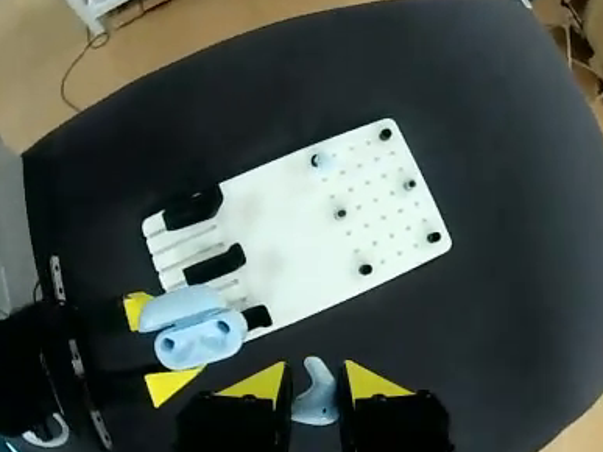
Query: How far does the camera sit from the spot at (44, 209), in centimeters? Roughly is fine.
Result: roughly 34cm
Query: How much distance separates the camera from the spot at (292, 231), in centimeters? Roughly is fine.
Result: roughly 33cm
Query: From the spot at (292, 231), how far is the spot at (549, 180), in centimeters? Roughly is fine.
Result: roughly 34cm
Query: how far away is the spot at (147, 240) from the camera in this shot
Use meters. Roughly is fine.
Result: roughly 0.33m
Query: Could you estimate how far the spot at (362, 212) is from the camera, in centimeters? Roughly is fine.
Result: roughly 33cm
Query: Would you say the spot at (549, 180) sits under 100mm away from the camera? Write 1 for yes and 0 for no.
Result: 0
